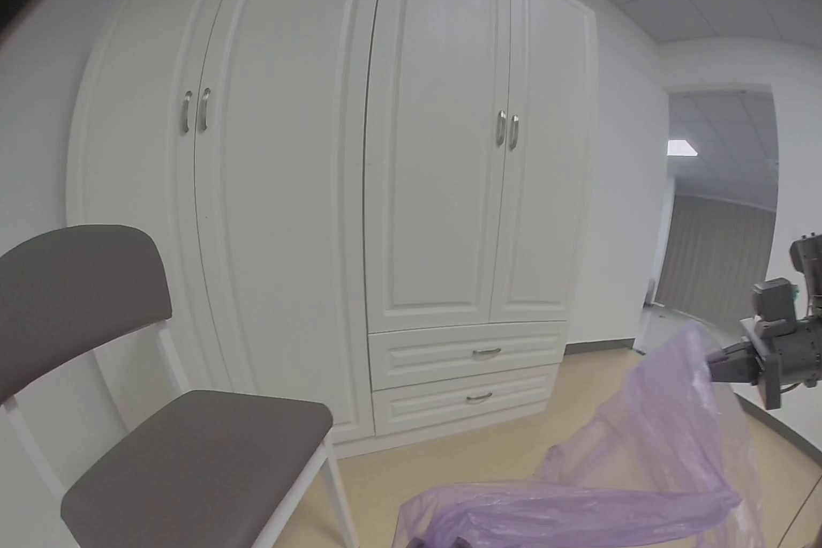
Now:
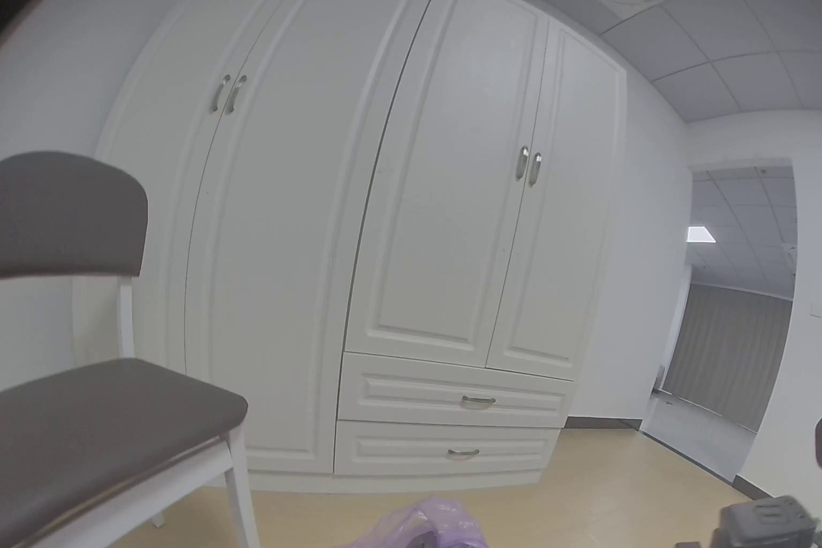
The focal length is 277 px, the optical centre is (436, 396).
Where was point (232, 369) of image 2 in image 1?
[273, 371]
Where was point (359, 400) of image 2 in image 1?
[387, 372]
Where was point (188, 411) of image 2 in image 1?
[296, 430]
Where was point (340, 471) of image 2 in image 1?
[380, 433]
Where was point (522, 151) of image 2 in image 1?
[500, 115]
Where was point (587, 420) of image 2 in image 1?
[583, 345]
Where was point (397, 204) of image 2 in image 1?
[391, 193]
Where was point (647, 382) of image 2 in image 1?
[638, 299]
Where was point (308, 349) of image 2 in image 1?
[337, 339]
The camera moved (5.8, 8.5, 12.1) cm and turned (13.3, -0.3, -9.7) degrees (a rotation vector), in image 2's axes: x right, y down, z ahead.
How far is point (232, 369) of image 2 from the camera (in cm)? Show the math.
Match in image 1: (273, 371)
Lens distortion: too large to triangulate
Estimated depth ≈ 58.3 cm
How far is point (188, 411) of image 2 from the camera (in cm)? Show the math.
Match in image 1: (296, 430)
Lens distortion: too large to triangulate
Estimated depth ≈ 24.4 cm
